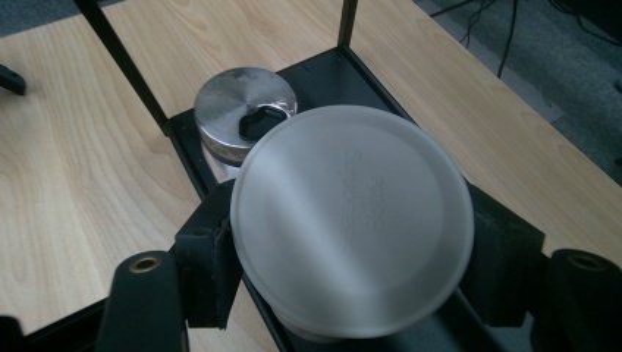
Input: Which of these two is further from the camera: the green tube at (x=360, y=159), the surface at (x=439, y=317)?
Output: green tube not found
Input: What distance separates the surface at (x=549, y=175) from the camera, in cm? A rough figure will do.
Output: 31 cm
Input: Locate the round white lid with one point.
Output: (x=352, y=220)
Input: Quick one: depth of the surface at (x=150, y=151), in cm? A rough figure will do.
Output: 29 cm
